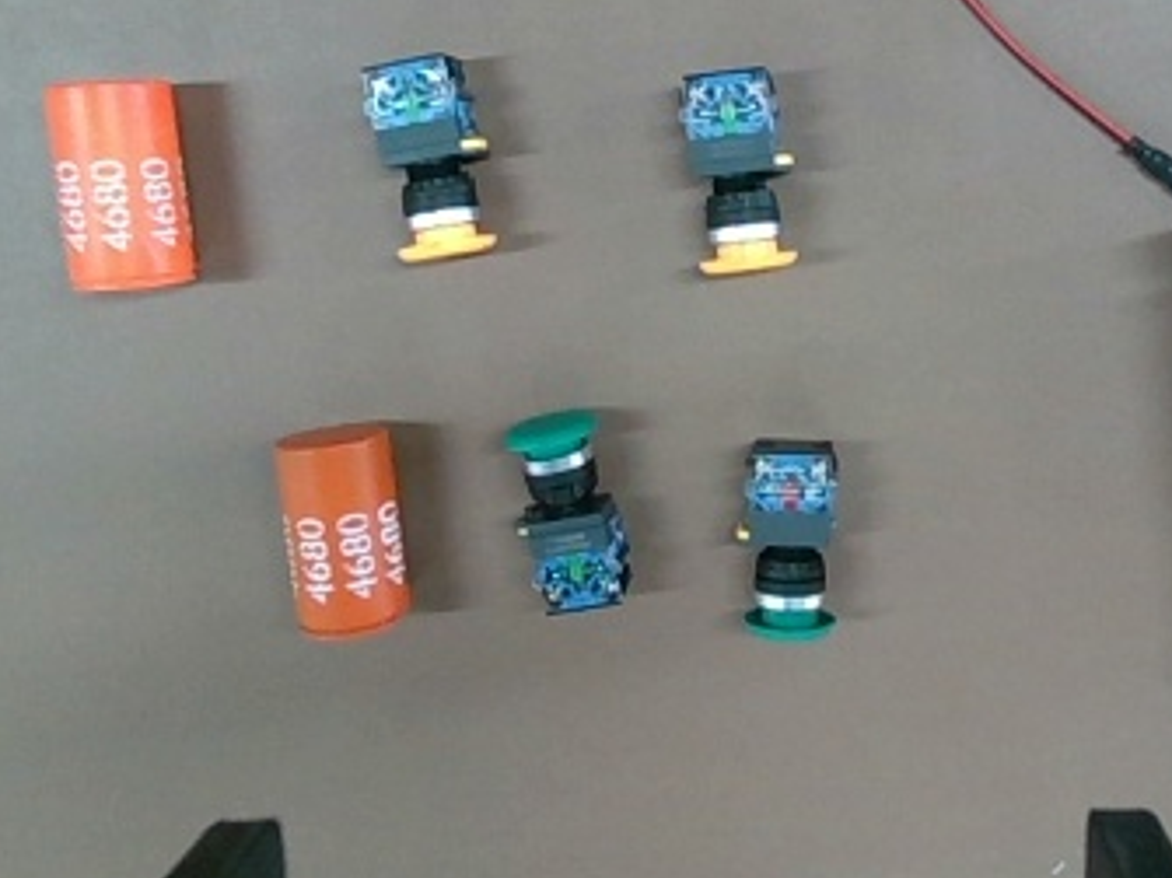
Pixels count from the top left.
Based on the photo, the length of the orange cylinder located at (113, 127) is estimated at 80 millimeters.
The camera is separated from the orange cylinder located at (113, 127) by 517 millimeters.
